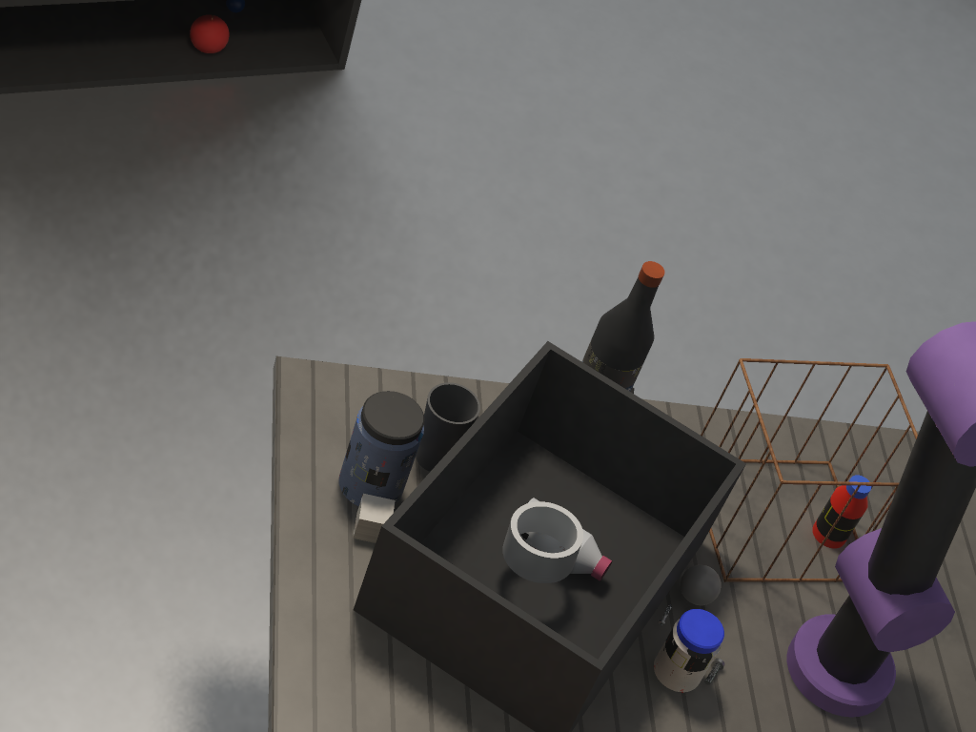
### What's the camera depth reading for the jar at pixel (382, 447), in cm? Reply in plain English.
Approximately 227 cm.

### How much distance separates the camera from the surface at (444, 416), in cm? Reply in plain English.
Its depth is about 243 cm.

### Could you estimate how far the bottle at pixel (847, 516) is from the camera, in cm? Reply in plain English.
The bottle at pixel (847, 516) sits about 246 cm away.

### At what distance from the camera does the surface at (109, 121) appear, in cm? Reply in plain English.
About 370 cm.

### Say the depth of the bolt at pixel (715, 669). Answer in cm. Reply in plain English.
The bolt at pixel (715, 669) sits about 231 cm away.

